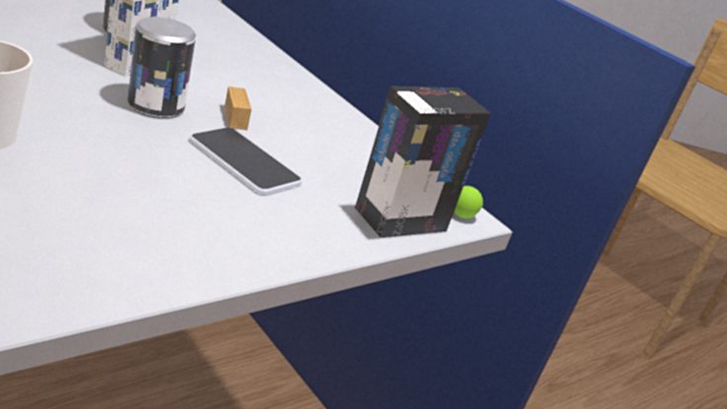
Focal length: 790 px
distance from the ball located at (468, 203) to the block located at (237, 108)? Use a full sentence.
=> The distance from the ball located at (468, 203) to the block located at (237, 108) is 12.7 inches.
What's the extra depth of the spot at (311, 30) beyond the phone located at (246, 160)? Use a full sentence.
=> The depth offset of the spot at (311, 30) relative to the phone located at (246, 160) is 26.1 inches.
Along the viewing direction, how far away is the spot at (364, 143)? Use a full sentence.
=> The range from the camera to the spot at (364, 143) is 43.3 inches.
What distance is the ball located at (468, 203) from the camera at? Use a full sentence.
=> The ball located at (468, 203) has a depth from the camera of 37.9 inches.
What depth does the camera see the block located at (237, 108) at? Use a full sentence.
=> The range from the camera to the block located at (237, 108) is 40.2 inches.
Is the spot at (518, 87) or the spot at (467, 170) the nearer one? Use a full sentence.
=> In this photo, of the spot at (518, 87) and the spot at (467, 170), the one closer to the camera is the spot at (467, 170).
Verify: the spot at (128, 398) has smaller depth from the camera than the spot at (623, 63). (Y/N)
=> N
please estimate depth for the spot at (274, 162)
Use a full sentence.
=> Seen from the camera, the spot at (274, 162) lies at a depth of 38.1 inches.
